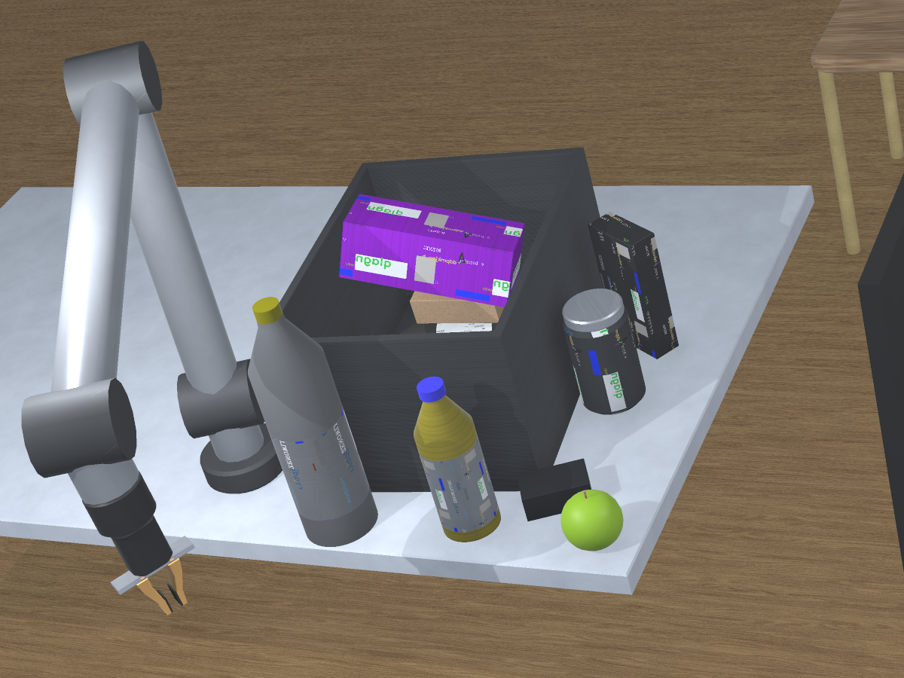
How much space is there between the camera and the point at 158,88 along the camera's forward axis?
7.557 ft

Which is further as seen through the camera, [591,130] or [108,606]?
[591,130]

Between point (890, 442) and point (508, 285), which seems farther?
point (508, 285)

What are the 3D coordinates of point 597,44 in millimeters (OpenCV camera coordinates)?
(382, -772, 5371)

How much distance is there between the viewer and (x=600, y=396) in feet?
7.945

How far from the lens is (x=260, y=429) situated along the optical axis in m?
2.508

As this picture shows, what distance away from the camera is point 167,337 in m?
2.842

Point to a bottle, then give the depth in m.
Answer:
(309, 430), 2.270 m

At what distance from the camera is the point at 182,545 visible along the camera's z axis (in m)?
2.057

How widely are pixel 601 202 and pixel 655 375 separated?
44.1cm

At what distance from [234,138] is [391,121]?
17.53 inches

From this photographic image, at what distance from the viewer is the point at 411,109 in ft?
17.464

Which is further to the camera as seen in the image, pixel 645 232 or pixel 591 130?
pixel 591 130

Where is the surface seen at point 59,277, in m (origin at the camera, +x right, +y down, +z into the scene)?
(-0.588, -0.092, 3.062)

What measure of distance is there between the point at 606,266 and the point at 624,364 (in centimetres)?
15.5

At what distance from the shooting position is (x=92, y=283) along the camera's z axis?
2.051m

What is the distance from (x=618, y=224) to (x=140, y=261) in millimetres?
876

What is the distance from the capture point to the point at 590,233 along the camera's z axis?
249.3cm

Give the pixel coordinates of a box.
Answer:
(635, 280)
